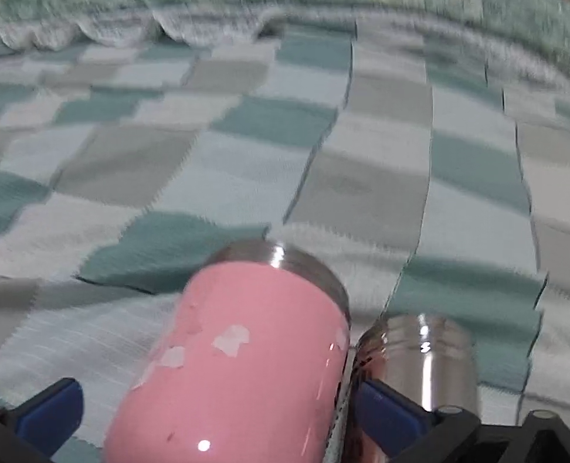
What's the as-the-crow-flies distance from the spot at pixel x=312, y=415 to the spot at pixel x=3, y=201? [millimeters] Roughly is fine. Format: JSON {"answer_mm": 318}
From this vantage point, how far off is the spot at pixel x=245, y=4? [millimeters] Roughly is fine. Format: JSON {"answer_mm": 651}
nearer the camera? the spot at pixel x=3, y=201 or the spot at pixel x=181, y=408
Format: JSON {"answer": "spot at pixel x=181, y=408"}
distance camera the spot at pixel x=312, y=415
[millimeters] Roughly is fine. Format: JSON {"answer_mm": 146}
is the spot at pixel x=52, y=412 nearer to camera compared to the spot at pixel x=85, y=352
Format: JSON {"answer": true}
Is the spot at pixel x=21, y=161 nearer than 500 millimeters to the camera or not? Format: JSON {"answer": true}
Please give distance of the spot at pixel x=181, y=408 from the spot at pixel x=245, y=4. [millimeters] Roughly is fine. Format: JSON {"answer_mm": 678}
